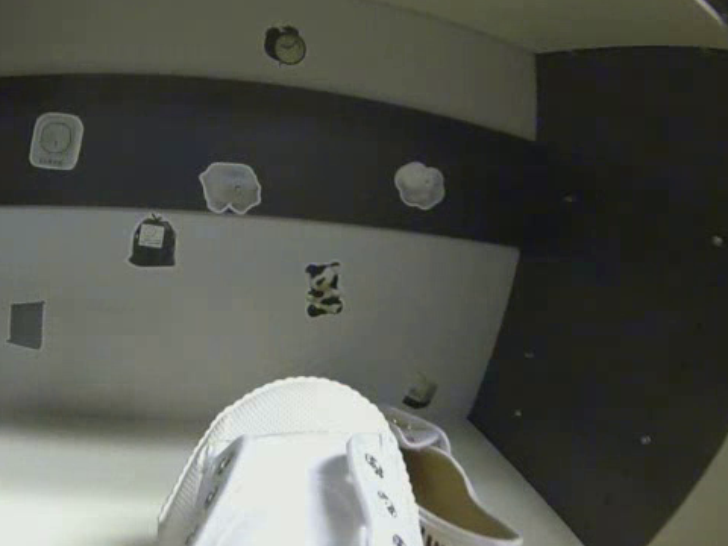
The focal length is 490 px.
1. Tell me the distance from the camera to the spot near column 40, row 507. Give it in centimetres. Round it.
24 cm
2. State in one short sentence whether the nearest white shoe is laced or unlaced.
The nearest white shoe is unlaced.
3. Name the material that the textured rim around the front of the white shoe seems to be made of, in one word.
Rubber
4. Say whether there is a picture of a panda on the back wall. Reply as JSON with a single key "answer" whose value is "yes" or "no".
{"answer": "yes"}
